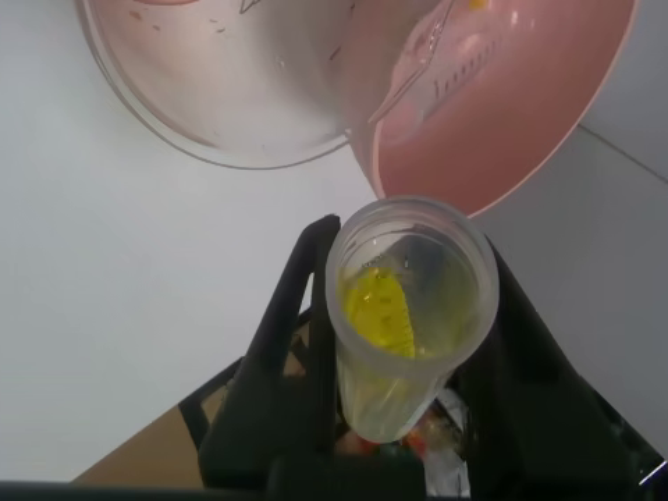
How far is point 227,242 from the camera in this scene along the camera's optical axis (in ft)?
0.91

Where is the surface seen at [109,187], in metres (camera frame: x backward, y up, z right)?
(-0.211, 0.029, -0.103)

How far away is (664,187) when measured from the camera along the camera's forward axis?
1.148ft

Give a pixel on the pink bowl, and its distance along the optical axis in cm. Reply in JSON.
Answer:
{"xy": [523, 125], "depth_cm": 25.8}

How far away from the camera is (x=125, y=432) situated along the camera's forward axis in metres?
0.36

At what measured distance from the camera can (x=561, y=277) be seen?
435mm

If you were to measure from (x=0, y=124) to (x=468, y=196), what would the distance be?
21.8cm

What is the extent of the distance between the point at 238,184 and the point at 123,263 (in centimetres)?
7.5

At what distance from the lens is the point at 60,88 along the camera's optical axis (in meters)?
0.17

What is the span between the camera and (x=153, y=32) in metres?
0.18

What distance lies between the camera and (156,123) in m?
0.20

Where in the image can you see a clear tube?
(430, 73)

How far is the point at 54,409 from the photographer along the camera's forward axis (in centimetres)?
29.8

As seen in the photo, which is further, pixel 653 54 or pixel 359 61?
pixel 653 54

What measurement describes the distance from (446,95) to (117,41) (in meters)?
0.17

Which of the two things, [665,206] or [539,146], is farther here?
[665,206]

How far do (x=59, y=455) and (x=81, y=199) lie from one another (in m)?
0.23

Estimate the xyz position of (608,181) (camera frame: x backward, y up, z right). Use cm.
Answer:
(-39.2, 6.2, 24.6)

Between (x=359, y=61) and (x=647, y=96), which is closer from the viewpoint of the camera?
(x=359, y=61)
